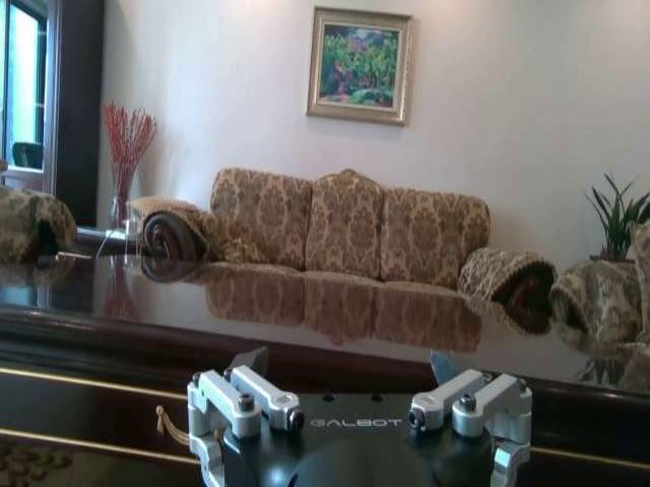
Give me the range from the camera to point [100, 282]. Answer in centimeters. 86.9 centimeters from the camera.
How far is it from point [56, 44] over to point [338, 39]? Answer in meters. approx 2.106 meters
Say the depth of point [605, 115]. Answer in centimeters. Roughly 257.0 centimeters.
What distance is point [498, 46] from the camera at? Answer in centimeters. Its depth is about 262.0 centimeters.
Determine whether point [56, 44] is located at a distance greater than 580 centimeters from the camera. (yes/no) No
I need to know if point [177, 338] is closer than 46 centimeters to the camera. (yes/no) No
